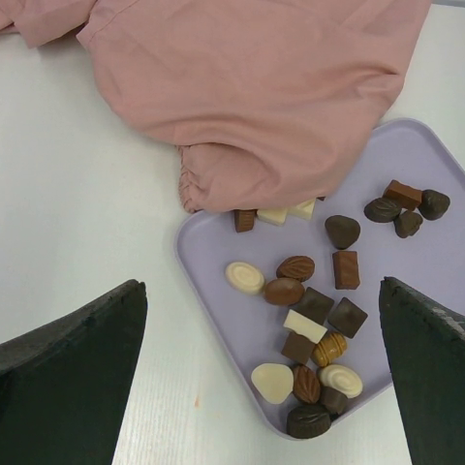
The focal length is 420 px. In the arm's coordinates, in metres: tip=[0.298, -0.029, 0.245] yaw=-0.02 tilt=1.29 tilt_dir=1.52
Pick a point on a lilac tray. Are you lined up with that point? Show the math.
Lilac tray: at (464, 262)
Spot straight below the gripper: (243, 360)
Gap right in the picture ≈ 0.219 m
Gap up in the picture ≈ 0.094 m
Picture right, in the arm's axes = (cos(yaw), sin(yaw)) = (cos(-0.02), sin(-0.02)) = (1.000, -0.020)
Picture up, in the arm's axes = (-sin(yaw), cos(yaw)) = (0.020, 1.000)
Move = gap right × picture right + gap up × picture up = 0.219 × (1.000, -0.020) + 0.094 × (0.020, 1.000) = (0.221, 0.090) m
Target = tip + move = (0.298, -0.029) + (0.221, 0.090) = (0.519, 0.061) m
Distance to move = √(0.221² + 0.090²) = 0.239 m
Lined up (within 0.02 m)? 0.239 ≥ 0.02, so no
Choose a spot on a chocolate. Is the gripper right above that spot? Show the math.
Chocolate: at (344, 257)
Spot straight below the gripper: (243, 360)
Gap right in the picture ≈ 0.092 m
Gap up in the picture ≈ 0.091 m
Picture right, in the arm's axes = (cos(yaw), sin(yaw)) = (cos(-0.02), sin(-0.02)) = (1.000, -0.020)
Picture up, in the arm's axes = (-sin(yaw), cos(yaw)) = (0.020, 1.000)
Move = gap right × picture right + gap up × picture up = 0.092 × (1.000, -0.020) + 0.091 × (0.020, 1.000) = (0.094, 0.089) m
Target = tip + move = (0.298, -0.029) + (0.094, 0.089) = (0.392, 0.060) m
Distance to move = √(0.094² + 0.089²) = 0.129 m
Lined up (within 0.02 m)? 0.129 ≥ 0.02, so no
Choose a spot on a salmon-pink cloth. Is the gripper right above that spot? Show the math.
Salmon-pink cloth: at (256, 81)
Spot straight below the gripper: (243, 360)
Gap right in the picture ≈ 0.008 m
Gap up in the picture ≈ 0.260 m
Picture right, in the arm's axes = (cos(yaw), sin(yaw)) = (cos(-0.02), sin(-0.02)) = (1.000, -0.020)
Picture up, in the arm's axes = (-sin(yaw), cos(yaw)) = (0.020, 1.000)
Move = gap right × picture right + gap up × picture up = 0.008 × (1.000, -0.020) + 0.260 × (0.020, 1.000) = (0.013, 0.260) m
Target = tip + move = (0.298, -0.029) + (0.013, 0.260) = (0.311, 0.231) m
Distance to move = √(0.013² + 0.260²) = 0.260 m
Lined up (within 0.02 m)? 0.260 ≥ 0.02, so no
